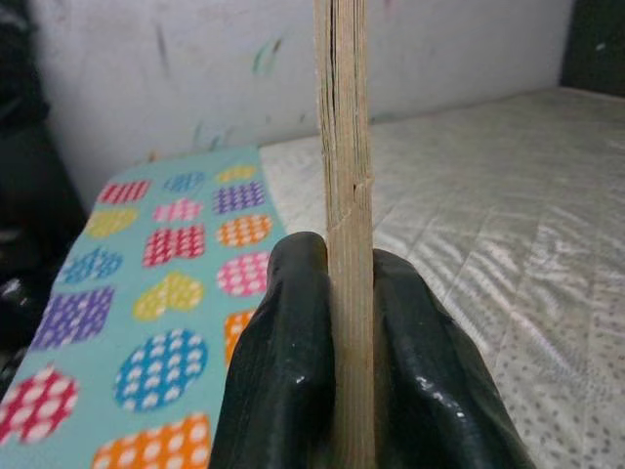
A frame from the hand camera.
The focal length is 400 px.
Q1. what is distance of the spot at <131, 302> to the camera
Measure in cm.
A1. 72.9 cm

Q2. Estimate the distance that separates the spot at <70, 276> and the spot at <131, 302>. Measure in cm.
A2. 19.7 cm

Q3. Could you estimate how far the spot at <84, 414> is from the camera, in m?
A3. 0.533 m

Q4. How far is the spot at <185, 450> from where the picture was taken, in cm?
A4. 47.0 cm

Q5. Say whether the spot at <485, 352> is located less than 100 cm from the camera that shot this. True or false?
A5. True

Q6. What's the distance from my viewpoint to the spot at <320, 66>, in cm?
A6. 8.1 cm

